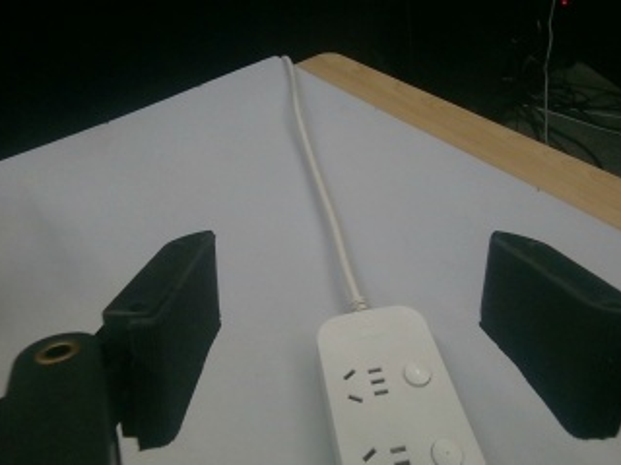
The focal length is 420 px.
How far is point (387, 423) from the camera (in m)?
0.212
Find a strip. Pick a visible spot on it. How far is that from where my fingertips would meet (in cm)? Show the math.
Where the fingertips would meet: at (337, 256), depth ~ 11.2 cm
Strip: at (392, 388), depth ~ 22.5 cm
Forward = object depth - fingertip depth = 22.5 - 11.2 = 11.3 cm
Right of the fingertips ~ 3.9 cm
Down from the fingertips ~ 7.7 cm
Distance = sqrt(forward**2 + right**2 + down**2) = sqrt(11.3**2 + 3.9**2 + 7.7**2) = 14.2 cm
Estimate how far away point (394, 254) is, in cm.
33.0
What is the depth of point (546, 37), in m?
1.730
